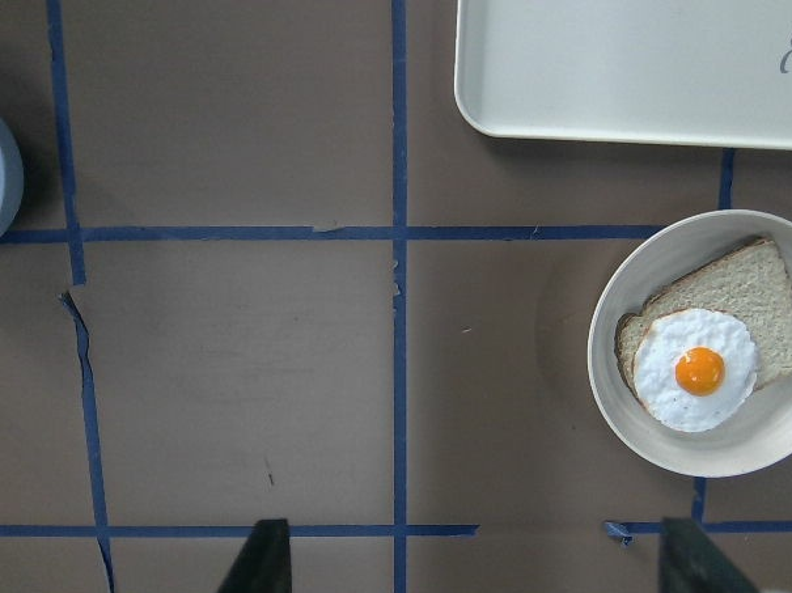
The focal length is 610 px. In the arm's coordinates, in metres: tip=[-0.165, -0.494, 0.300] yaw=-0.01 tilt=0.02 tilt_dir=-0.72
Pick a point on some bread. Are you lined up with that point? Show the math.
Bread: at (746, 284)
Spot straight below the gripper: (434, 340)
Error right in the image ≈ 0.227 m
Error up in the image ≈ 0.039 m
Image right, in the arm's axes = (cos(yaw), sin(yaw)) = (cos(-0.01), sin(-0.01)) = (1.000, -0.010)
Image up, in the arm's axes = (-sin(yaw), cos(yaw)) = (0.010, 1.000)
Move = error right · image right + error up · image up = 0.227 · (1.000, -0.010) + 0.039 · (0.010, 1.000) = (0.227, 0.037) m
Target = tip + move = (-0.165, -0.494) + (0.227, 0.037) = (0.062, -0.457) m
Distance to move = √(0.227² + 0.037²) = 0.230 m
Lined up (within 0.02 m)? 0.230 ≥ 0.02, so no
